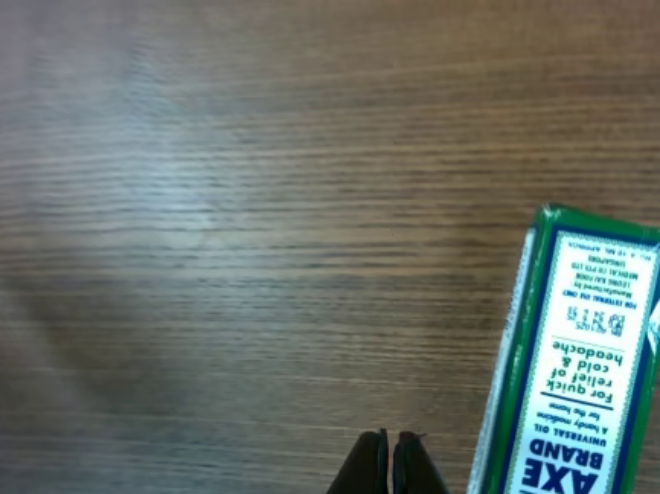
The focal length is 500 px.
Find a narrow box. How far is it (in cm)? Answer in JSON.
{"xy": [557, 455], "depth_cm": 11.7}
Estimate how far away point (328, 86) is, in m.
0.153
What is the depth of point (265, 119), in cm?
15.6
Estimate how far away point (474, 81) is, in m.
0.146
